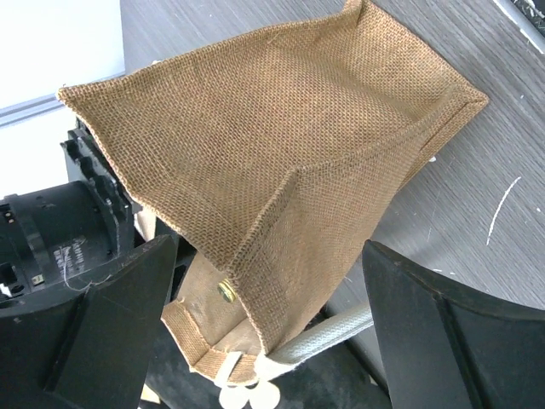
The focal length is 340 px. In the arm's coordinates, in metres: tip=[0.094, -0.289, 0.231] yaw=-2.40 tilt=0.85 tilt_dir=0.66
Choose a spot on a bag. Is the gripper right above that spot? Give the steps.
Bag: at (271, 141)
Where the gripper would land: (488, 91)
Offset right in the picture: about -0.065 m
Offset up in the picture: about -0.008 m
Picture right, in the arm's axes = (cos(yaw), sin(yaw)) = (cos(-2.40), sin(-2.40)) = (-0.737, -0.675)
Picture up, in the arm's axes = (-sin(yaw), cos(yaw)) = (0.675, -0.737)
Move = offset right * picture right + offset up * picture up = -0.065 * (-0.737, -0.675) + (-0.008) * (0.675, -0.737) = (0.043, 0.050) m
Target = tip + move = (0.094, -0.289) + (0.043, 0.050) = (0.137, -0.239) m
Length of the move = sqrt(0.043^2 + 0.050^2) = 0.066 m
Lined up (within 0.02 m)? 0.066 >= 0.02, so no
